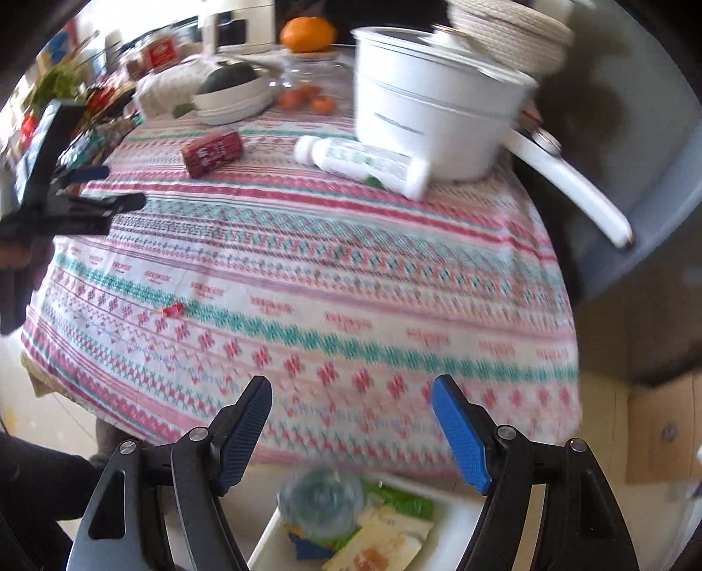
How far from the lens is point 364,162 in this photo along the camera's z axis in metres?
0.27

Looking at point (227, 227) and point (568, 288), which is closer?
point (227, 227)

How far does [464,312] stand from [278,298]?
17.2 cm

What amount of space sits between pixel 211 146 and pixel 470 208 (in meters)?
0.35

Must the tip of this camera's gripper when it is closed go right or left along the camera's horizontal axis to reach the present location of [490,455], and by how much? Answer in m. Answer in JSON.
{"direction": "right", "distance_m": 0.039}

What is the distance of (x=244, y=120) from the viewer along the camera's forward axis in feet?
1.22

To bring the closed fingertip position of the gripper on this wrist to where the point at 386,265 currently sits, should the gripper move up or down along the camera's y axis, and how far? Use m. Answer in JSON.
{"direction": "up", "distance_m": 0.078}

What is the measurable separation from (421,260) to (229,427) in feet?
0.77

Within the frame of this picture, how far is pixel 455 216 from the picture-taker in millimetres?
291

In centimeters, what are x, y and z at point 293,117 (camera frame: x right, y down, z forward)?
(-10.3, -33.1, 37.5)

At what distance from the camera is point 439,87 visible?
19.0 cm

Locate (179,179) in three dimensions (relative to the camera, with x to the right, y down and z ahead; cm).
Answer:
(-25.1, -18.7, 29.9)

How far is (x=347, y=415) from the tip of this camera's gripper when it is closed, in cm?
8.2

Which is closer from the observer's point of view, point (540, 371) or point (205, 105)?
point (540, 371)

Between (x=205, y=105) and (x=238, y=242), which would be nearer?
(x=238, y=242)

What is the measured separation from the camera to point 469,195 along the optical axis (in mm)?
309

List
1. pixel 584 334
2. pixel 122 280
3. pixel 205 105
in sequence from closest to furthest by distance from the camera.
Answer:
pixel 122 280, pixel 205 105, pixel 584 334

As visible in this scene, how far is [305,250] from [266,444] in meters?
0.18

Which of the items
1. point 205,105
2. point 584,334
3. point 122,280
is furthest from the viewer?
point 584,334

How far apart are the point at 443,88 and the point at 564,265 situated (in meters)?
0.35

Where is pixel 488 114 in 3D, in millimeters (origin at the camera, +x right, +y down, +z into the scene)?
(146, -209, 208)

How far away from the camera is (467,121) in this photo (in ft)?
0.72

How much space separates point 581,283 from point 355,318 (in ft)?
1.21

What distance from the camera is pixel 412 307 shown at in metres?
0.24

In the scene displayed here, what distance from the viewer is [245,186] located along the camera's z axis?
0.30 m

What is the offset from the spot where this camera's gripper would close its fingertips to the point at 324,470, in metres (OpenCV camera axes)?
(-0.022, 0.084, 0.047)

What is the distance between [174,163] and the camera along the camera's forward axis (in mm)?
317
